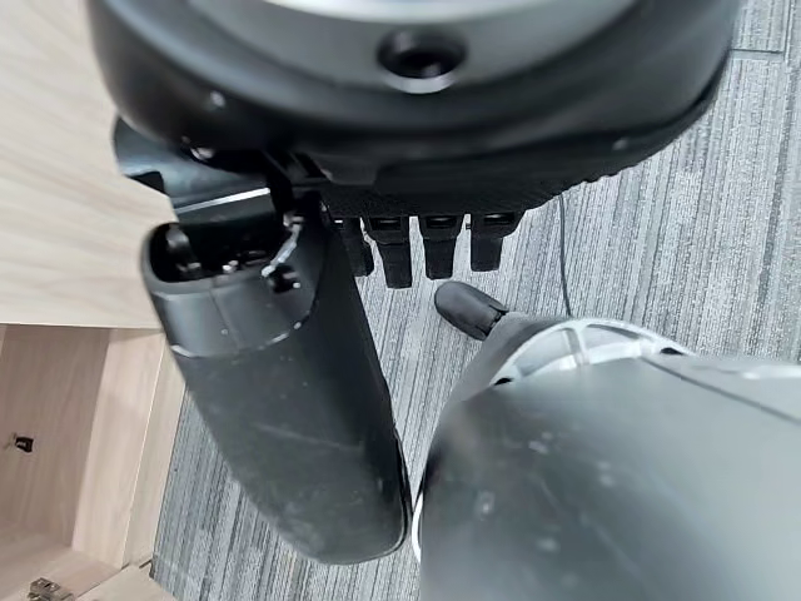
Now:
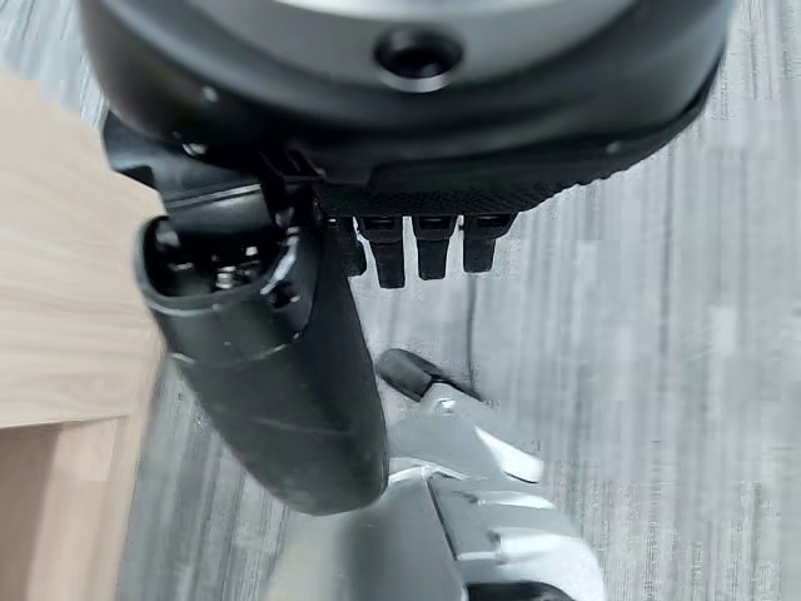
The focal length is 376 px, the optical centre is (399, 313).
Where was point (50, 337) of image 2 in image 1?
[103, 236]
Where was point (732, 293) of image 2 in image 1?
out of view
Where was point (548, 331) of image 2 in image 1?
[635, 277]
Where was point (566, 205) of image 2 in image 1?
hidden
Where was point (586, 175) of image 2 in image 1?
on the gripper
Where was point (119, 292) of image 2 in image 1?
hidden
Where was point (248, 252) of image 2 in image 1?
moved
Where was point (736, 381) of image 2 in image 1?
out of view
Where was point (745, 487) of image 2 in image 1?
out of view
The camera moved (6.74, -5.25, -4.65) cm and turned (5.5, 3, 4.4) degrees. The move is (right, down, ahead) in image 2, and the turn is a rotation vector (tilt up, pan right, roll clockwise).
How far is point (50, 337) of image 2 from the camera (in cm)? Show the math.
Same point in image 1: (103, 236)
Lens distortion: small
With the camera's turn undone = (103, 236) rotated by (-5.5, -3, -4.4) degrees = (70, 295)
Disparity in y = 295 - 337 = -42 px
Pixels from centre = 295 - 313 = -18 px
Depth = (focal length × move down - pixels from centre × move ahead) / disparity = (376 × (-5.25) - (-18) × (-4.65)) / (-42) = (-1974 - 83.7) / (-42) = -2057.7 / (-42) = 49.0 cm
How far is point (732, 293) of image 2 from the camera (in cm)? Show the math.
Same point in image 1: out of view, so can't triangulate
Estimated depth ≈ 58.7 cm
